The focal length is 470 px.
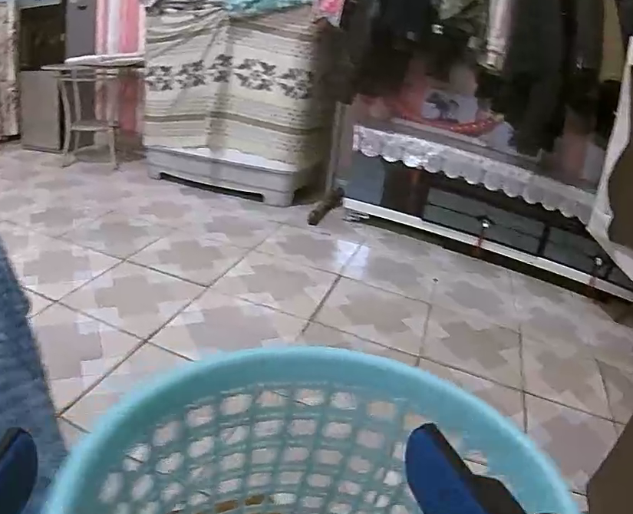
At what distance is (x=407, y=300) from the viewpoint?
145.8 cm

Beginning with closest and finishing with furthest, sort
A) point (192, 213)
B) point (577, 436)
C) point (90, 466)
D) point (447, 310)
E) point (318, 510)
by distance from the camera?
point (90, 466) → point (318, 510) → point (577, 436) → point (447, 310) → point (192, 213)

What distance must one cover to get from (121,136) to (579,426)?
2.506m

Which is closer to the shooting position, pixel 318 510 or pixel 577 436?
pixel 318 510

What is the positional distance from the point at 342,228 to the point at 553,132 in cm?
93.5

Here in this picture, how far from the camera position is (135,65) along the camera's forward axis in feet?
6.930

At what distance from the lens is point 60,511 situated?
141 mm

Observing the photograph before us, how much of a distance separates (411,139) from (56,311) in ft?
4.670

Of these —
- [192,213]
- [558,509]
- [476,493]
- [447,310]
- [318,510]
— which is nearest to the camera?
[476,493]

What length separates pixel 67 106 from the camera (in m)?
2.316

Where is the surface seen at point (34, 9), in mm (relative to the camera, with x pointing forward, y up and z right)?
(2148, 1524, -1564)

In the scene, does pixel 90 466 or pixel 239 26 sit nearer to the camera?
pixel 90 466

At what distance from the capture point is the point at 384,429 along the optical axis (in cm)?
28.7

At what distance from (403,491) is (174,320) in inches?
37.40

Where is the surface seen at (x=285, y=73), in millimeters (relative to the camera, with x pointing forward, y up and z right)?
(1778, 728, -98)

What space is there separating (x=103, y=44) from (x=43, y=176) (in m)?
0.993

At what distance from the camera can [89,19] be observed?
2317 millimetres

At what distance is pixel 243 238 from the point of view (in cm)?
166.4

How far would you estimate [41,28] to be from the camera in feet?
7.218

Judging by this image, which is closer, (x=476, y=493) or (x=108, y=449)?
(x=476, y=493)

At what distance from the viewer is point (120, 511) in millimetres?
192

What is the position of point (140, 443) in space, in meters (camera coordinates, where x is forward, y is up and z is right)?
(0.208, -0.092, -0.084)

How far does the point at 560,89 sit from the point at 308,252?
3.597ft
